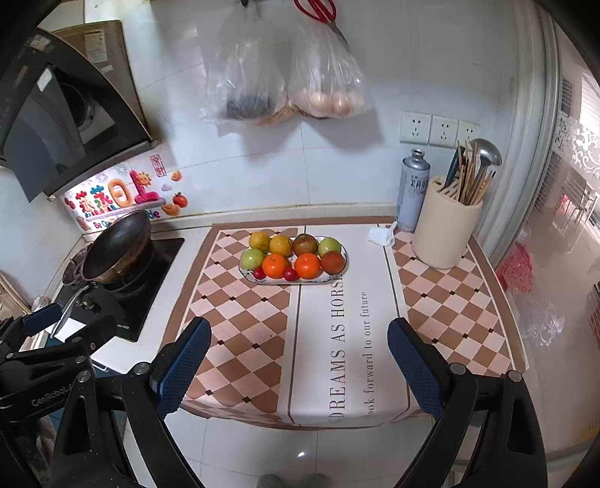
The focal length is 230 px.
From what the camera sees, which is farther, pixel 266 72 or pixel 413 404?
pixel 266 72

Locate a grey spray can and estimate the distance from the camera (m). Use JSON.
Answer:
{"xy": [413, 188], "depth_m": 0.549}

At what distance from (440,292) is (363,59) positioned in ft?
1.96

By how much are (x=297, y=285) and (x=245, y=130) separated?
1.425 ft

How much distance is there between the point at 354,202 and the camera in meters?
0.71

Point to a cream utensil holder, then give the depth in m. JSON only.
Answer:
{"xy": [446, 229], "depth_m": 0.458}

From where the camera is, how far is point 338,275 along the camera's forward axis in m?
0.57

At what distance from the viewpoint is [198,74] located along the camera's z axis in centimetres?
42.1

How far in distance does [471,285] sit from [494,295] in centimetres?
8.1

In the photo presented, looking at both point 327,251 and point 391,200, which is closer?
point 327,251

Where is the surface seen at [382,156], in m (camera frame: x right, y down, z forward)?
(0.235, -0.274, 0.580)

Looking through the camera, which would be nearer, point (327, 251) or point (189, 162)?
point (327, 251)

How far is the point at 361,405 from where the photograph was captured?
0.35 meters

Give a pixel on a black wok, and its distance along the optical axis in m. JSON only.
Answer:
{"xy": [118, 248], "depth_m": 0.652}

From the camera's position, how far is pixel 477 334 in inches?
15.56

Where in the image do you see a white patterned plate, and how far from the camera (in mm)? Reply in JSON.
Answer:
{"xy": [317, 279], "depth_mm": 557}

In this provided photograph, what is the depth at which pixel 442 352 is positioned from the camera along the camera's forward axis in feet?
1.28

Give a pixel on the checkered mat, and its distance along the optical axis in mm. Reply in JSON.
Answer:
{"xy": [244, 319], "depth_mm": 515}

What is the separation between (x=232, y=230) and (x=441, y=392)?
75.6 cm

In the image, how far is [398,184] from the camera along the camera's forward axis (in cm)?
64.0

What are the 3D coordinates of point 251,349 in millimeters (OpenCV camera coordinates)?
(-101, 202, 461)

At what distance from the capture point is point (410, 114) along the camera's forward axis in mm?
472
